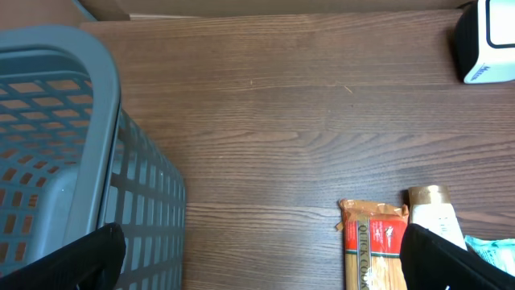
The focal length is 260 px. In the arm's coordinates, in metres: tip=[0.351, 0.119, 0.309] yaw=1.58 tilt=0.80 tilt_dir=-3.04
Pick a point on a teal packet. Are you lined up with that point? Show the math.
Teal packet: at (496, 250)
Where the gripper would land if it went straight down: (275, 239)
Offset right in the image ≈ 0.284 m
Offset up in the image ≈ -0.011 m
Image right, in the arm's axes = (cos(yaw), sin(yaw)) = (cos(1.58), sin(1.58)) = (-0.009, 1.000)
Image up, in the arm's axes = (-sin(yaw), cos(yaw)) = (-1.000, -0.009)
Move = offset right × image right + offset up × image up = 0.284 × (-0.009, 1.000) + (-0.011) × (-1.000, -0.009) = (0.008, 0.284) m
Target = tip + move = (0.351, 0.119) + (0.008, 0.284) = (0.359, 0.403) m
Length of the move = √(0.008² + 0.284²) = 0.284 m
Lined up (within 0.02 m)? 0.284 ≥ 0.02, so no
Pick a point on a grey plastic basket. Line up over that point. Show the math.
Grey plastic basket: at (90, 176)
Where the gripper would land if it went straight down: (275, 239)
Offset right in the image ≈ -0.099 m
Offset up in the image ≈ 0.032 m
Image right, in the arm's axes = (cos(yaw), sin(yaw)) = (cos(1.58), sin(1.58)) = (-0.009, 1.000)
Image up, in the arm's axes = (-sin(yaw), cos(yaw)) = (-1.000, -0.009)
Move = offset right × image right + offset up × image up = -0.099 × (-0.009, 1.000) + 0.032 × (-1.000, -0.009) = (-0.031, -0.099) m
Target = tip + move = (0.351, 0.119) + (-0.031, -0.099) = (0.320, 0.020) m
Length of the move = √((-0.031)² + (-0.099)²) = 0.104 m
Lined up already (within 0.02 m)? 0.104 ≥ 0.02, so no
